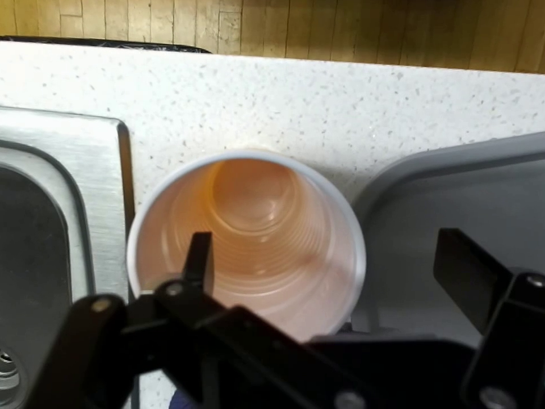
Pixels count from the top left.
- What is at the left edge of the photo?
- A metal sink
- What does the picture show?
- A black gripper reaches over a speckled white counter, with a plastic cup between a metal sink and a grey tray.
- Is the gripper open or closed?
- Open
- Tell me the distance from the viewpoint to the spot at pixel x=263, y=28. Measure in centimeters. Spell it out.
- one hundred five centimetres
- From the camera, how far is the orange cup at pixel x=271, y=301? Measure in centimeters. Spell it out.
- twenty-one centimetres
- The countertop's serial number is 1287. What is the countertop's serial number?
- The countertop's serial number is 1287.
